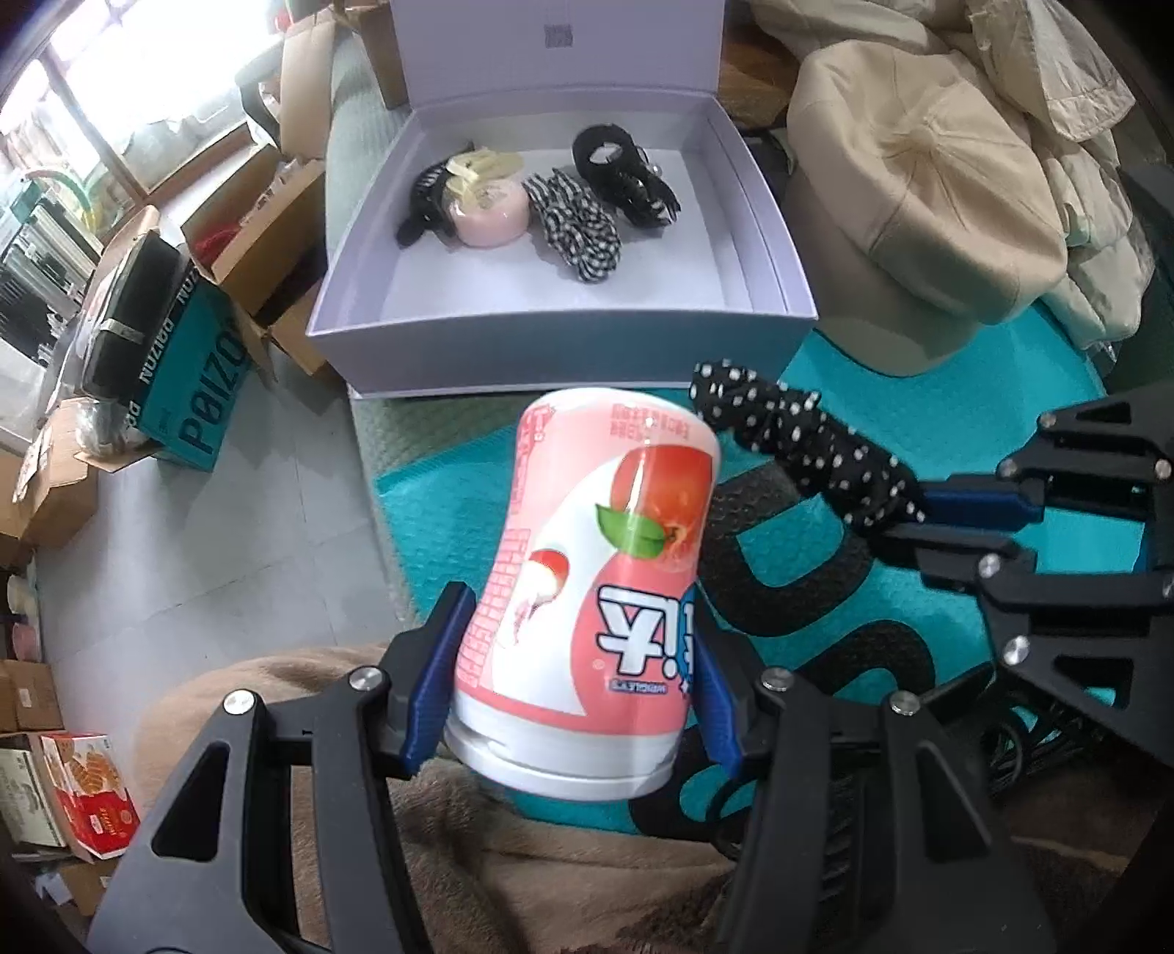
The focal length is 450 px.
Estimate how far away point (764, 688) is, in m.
0.072
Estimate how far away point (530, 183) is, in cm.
23.3
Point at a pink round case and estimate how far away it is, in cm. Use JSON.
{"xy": [492, 213], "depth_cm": 22.9}
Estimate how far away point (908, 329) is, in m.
0.194
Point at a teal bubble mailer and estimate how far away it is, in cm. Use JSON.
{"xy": [866, 382], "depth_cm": 21.5}
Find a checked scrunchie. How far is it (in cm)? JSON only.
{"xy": [580, 224], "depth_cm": 21.9}
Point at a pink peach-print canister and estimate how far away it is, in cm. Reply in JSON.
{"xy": [595, 588], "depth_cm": 8.3}
